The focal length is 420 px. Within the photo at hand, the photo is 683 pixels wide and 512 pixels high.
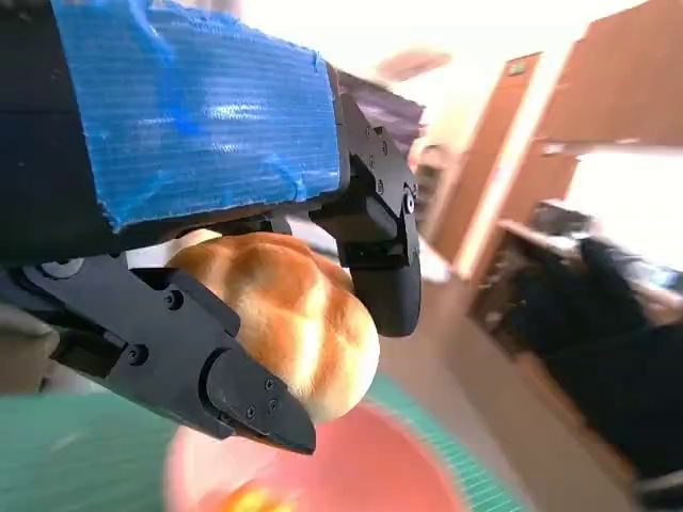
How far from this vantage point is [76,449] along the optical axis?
34.6 centimetres

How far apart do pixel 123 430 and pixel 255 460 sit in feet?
0.45

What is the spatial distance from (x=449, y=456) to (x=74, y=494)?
387 mm

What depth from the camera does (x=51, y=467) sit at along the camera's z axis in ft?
1.06

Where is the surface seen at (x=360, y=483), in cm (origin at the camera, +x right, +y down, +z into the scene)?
(1.7, 18.9, 35.0)

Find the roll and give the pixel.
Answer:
(294, 321)

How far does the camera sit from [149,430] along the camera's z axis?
39.2cm

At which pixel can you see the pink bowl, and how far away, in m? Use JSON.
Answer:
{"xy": [352, 474], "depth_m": 0.355}

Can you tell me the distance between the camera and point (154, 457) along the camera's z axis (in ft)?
1.20

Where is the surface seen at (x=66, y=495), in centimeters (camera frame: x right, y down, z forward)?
(-20.3, 17.6, 30.7)

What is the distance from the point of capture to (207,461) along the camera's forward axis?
0.30 m

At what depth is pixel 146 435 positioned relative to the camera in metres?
0.39

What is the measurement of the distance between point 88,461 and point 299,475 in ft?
0.57

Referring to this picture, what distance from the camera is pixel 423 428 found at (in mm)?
541

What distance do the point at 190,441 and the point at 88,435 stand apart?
148 millimetres

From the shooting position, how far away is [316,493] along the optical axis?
35.3cm
